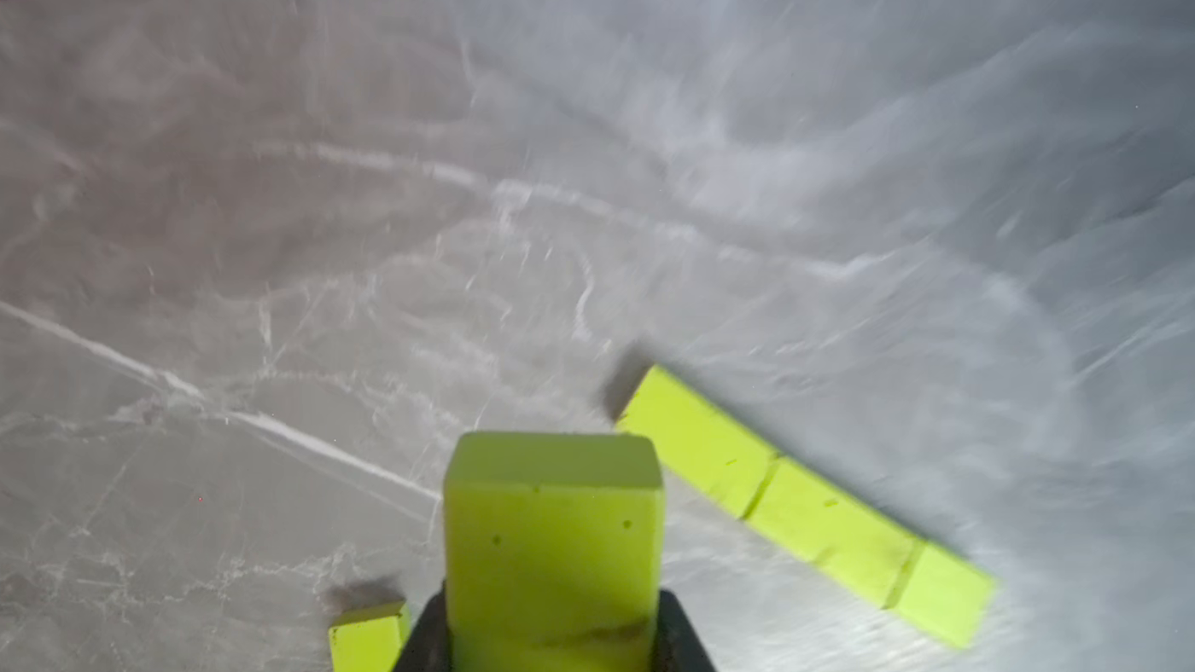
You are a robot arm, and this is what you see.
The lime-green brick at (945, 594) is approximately 31 millimeters in width.
